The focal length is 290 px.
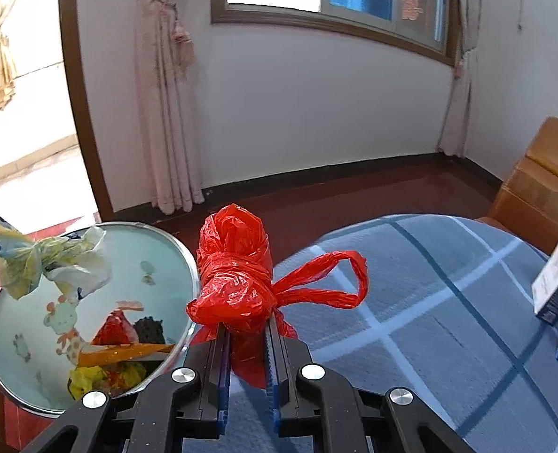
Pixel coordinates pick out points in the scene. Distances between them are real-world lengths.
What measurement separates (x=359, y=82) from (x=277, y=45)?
552 mm

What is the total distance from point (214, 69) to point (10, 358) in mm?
1153

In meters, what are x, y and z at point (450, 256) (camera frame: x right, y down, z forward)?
(0.186, 0.029, 0.273)

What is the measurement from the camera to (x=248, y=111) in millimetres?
1216

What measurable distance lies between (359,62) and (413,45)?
518 millimetres

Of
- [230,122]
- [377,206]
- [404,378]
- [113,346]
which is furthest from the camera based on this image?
[377,206]

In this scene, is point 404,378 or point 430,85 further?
point 430,85

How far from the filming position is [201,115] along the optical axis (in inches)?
43.93

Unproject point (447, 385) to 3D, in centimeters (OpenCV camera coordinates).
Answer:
(13.0, 11.3, 16.5)

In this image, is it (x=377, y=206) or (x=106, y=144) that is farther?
(x=377, y=206)

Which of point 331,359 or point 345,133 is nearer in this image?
point 331,359

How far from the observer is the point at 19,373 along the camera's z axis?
6.42 inches

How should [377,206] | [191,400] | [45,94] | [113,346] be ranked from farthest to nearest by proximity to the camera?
[45,94] > [377,206] > [113,346] > [191,400]

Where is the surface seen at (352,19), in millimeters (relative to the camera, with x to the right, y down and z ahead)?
(431, -1108, 1227)

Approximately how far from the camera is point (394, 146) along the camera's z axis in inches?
73.07

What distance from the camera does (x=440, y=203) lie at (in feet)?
5.599

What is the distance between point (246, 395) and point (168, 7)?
105.0 centimetres

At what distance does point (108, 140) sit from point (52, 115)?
70.82 inches

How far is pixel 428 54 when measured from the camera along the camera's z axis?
1.528 meters

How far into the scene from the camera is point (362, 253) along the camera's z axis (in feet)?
0.857

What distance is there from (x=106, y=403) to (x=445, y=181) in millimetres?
2391

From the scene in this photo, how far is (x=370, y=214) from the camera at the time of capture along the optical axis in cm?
150.5

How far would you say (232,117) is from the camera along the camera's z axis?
1.197m
